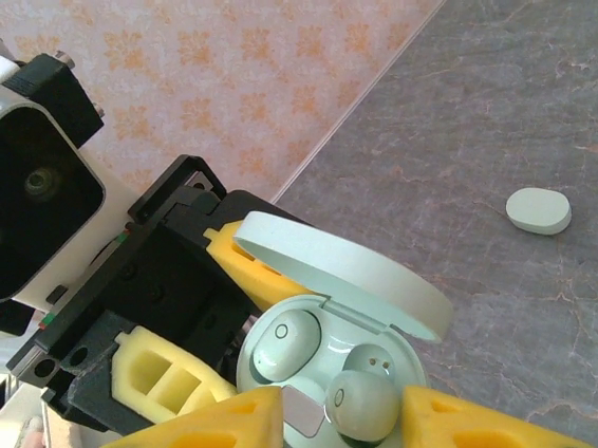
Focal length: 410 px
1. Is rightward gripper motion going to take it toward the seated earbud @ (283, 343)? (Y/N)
N.
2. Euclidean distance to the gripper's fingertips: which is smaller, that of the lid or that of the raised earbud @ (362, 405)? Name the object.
The raised earbud.
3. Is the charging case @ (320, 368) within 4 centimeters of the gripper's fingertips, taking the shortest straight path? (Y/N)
Y.
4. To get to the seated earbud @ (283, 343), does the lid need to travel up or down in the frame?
Down.
